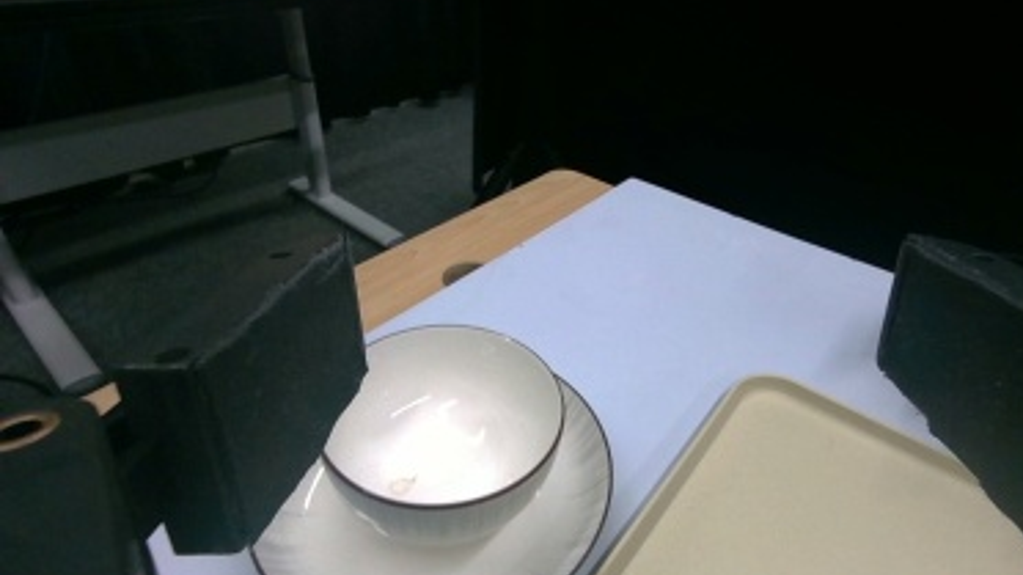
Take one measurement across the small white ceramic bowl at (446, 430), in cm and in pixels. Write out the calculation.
Physical span ≈ 11.3 cm
Edge pixels: (401, 537), (493, 334)
Apparent span = √((493 − 401)² + (537 − 334)²) = 223 px
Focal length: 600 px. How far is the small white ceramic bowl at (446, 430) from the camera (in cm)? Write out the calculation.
Distance = focal length × physical span / apparent span = 600 × 11.3 / 223 = 30.4 cm
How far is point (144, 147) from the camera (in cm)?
143.5
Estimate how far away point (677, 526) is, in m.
0.32
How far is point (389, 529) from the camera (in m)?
0.25
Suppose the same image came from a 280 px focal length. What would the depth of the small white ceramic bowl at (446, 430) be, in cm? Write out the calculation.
Distance = focal length × physical span / apparent span = 280 × 11.3 / 223 = 14.2 cm
